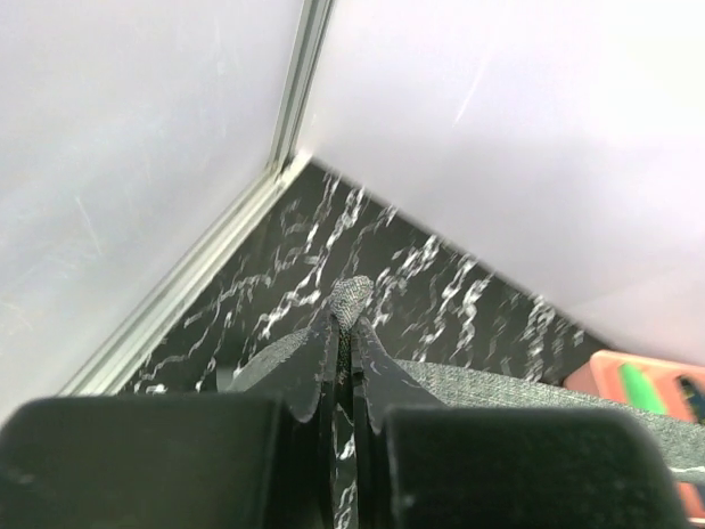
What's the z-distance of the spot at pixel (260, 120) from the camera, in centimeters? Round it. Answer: 66
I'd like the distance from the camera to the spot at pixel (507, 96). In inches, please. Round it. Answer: 23
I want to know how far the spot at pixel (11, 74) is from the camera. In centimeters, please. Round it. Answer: 26
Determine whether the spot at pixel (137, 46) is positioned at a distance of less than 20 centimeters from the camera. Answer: no
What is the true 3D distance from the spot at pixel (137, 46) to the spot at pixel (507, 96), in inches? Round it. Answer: 17
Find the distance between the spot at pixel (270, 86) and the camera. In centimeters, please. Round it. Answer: 62
